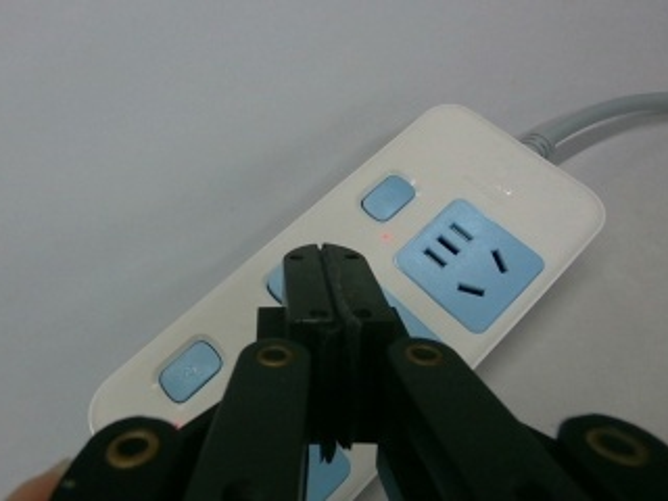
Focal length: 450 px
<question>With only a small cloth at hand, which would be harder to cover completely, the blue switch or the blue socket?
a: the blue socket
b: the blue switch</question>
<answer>a</answer>
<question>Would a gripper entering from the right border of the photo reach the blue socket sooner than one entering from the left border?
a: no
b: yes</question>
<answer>b</answer>
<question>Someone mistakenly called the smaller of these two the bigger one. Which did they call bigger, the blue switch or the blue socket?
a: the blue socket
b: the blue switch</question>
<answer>b</answer>
